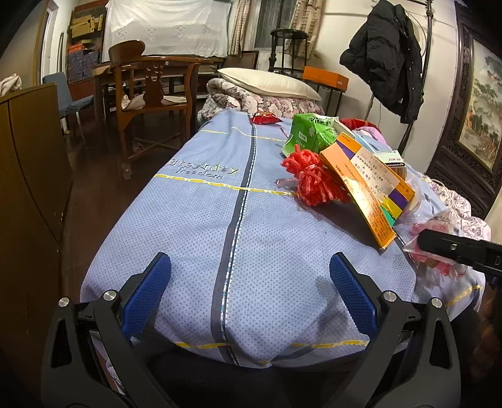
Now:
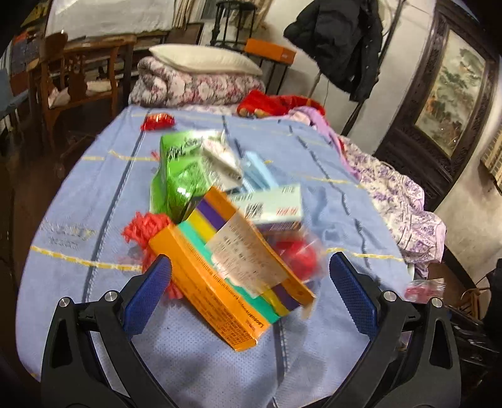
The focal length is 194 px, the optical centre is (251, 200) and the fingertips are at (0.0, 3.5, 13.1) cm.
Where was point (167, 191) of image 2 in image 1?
[314, 140]
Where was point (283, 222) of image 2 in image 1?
[394, 163]
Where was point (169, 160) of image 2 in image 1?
[312, 124]
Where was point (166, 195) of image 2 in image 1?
[312, 144]
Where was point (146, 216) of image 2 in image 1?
[302, 152]
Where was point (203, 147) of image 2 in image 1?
[334, 120]
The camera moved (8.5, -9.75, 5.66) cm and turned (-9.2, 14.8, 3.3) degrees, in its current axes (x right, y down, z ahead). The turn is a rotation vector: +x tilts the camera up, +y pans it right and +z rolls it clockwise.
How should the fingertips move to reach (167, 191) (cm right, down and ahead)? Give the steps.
Same point in image 1: (314, 140)
Lens distortion: too large to triangulate
Estimated depth ≈ 14.8 cm
Right of the camera ≈ -6.9 cm
Down from the camera ≈ -0.8 cm
Offset = (right, down, depth) − fingertips = (-6.9, -0.8, 14.8) − (0.0, 3.5, 13.1) = (-6.9, -4.3, 1.7) cm
Between the fingers? no
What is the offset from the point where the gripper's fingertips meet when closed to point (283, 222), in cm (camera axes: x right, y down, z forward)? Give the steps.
Same point in image 1: (394, 163)
Lens distortion: too large to triangulate
Estimated depth ≈ 14.1 cm
Right of the camera = (x − centre x) × depth ÷ focal length = (283 − 251) × 14.1 ÷ 194 = 2.3 cm
Down from the camera = (y − centre y) × depth ÷ focal length = (222 − 200) × 14.1 ÷ 194 = 1.6 cm
Offset = (right, down, depth) − fingertips = (2.3, 1.6, 14.1) − (0.0, 3.5, 13.1) = (2.3, -1.9, 1.0) cm
Between the fingers? maybe
